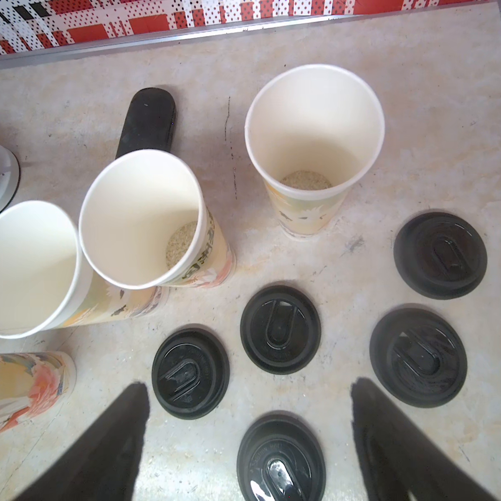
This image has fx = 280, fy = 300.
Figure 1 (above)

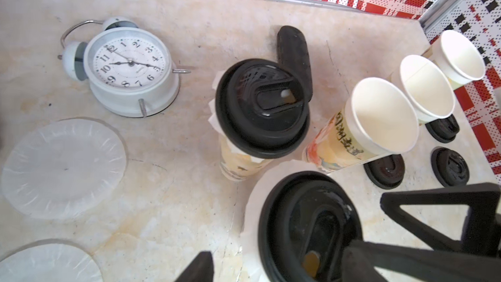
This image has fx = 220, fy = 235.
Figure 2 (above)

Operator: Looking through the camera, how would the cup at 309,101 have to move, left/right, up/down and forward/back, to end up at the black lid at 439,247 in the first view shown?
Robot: Right: 160mm, then down: 103mm, then forward: 89mm.
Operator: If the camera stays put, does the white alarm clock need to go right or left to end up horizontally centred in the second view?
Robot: Right.
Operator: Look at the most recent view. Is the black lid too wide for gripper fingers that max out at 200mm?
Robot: No.
